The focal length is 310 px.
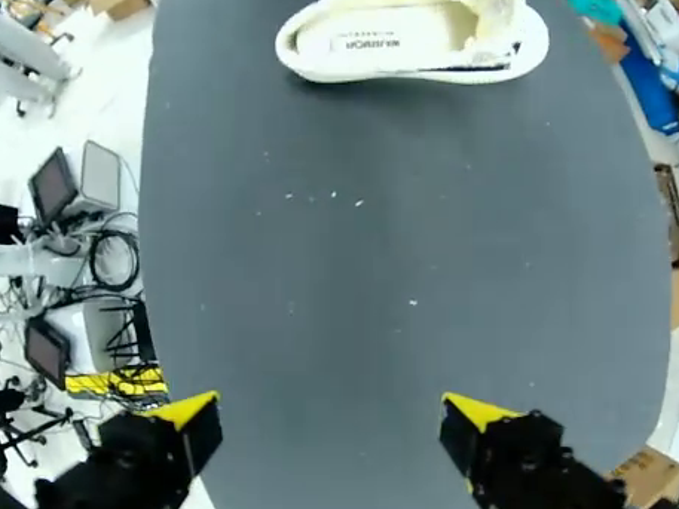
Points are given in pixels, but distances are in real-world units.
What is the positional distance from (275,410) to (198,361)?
8.5cm

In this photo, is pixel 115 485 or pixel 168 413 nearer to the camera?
pixel 115 485

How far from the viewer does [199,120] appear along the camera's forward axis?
275 millimetres

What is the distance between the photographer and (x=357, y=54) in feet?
0.709

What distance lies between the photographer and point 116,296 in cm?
88.5

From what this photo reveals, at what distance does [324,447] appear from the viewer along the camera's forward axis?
0.820 feet

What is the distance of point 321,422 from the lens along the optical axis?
25.2 centimetres

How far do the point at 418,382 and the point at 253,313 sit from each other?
15.9 centimetres

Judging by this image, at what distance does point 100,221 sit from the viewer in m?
0.878

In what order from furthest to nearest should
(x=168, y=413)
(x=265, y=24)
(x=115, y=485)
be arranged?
1. (x=265, y=24)
2. (x=168, y=413)
3. (x=115, y=485)

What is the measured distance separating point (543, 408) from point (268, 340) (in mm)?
299

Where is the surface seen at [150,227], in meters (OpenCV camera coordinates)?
(-0.185, -0.030, 0.266)

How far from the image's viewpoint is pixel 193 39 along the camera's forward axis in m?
0.286

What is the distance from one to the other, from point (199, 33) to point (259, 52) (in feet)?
0.330

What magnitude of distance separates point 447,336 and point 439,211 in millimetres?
111

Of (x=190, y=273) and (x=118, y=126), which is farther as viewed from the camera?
(x=118, y=126)

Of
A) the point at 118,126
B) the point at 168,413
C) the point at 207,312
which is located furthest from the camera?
the point at 118,126

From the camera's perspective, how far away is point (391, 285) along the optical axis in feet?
0.861

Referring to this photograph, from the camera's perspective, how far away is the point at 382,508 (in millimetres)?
244

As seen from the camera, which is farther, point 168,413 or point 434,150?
point 434,150

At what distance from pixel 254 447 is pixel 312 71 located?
343 mm

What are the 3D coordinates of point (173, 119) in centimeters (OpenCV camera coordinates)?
(-17.4, -14.8, 27.6)

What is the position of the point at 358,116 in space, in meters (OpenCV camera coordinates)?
(0.019, -0.131, 0.276)
